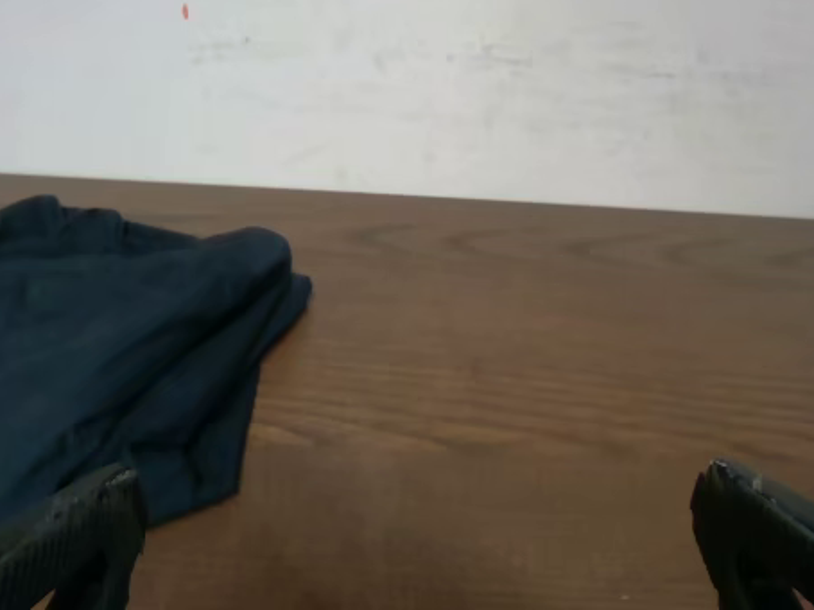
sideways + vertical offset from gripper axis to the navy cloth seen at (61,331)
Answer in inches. It's 7.4 inches left and 3.2 inches down.
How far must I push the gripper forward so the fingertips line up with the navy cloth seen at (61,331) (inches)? Around 7.5 inches to go.
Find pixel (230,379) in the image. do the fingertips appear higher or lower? In the image, the fingertips appear lower than pixel (230,379).
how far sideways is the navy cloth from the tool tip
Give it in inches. About 7.4 inches left, I think.
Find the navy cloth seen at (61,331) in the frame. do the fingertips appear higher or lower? The fingertips are lower in the frame.
